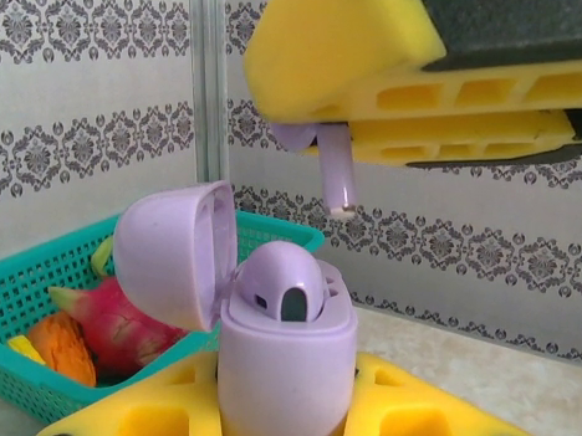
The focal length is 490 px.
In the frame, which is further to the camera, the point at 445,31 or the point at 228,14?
the point at 228,14

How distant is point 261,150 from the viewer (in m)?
0.73

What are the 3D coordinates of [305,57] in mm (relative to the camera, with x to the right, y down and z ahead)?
(2, -27, 82)

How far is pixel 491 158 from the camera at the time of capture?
0.12m

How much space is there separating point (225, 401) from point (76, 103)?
0.55m

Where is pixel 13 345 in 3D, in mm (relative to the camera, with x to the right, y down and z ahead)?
(-226, 104, 391)

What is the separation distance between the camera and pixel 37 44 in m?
0.49

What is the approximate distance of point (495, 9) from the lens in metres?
0.06

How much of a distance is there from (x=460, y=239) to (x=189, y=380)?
0.59 meters

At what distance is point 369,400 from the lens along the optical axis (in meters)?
0.08

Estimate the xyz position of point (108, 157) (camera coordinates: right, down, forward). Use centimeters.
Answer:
(-22.7, -7.6, 60.2)

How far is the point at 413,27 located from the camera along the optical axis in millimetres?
66

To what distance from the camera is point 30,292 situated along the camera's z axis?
514 millimetres

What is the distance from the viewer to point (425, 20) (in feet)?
0.21

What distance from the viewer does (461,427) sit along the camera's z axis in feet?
0.23

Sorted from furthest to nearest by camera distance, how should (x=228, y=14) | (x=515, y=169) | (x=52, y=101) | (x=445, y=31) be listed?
(x=228, y=14)
(x=515, y=169)
(x=52, y=101)
(x=445, y=31)

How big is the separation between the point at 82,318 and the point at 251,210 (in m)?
0.36

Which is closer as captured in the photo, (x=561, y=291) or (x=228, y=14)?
(x=561, y=291)

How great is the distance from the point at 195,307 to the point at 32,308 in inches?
20.80

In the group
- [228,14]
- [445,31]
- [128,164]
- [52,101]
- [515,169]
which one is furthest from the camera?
[228,14]

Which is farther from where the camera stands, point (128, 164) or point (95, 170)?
point (128, 164)

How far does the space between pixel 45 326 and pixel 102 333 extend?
2.36 inches

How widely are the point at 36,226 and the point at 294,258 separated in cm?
54.0
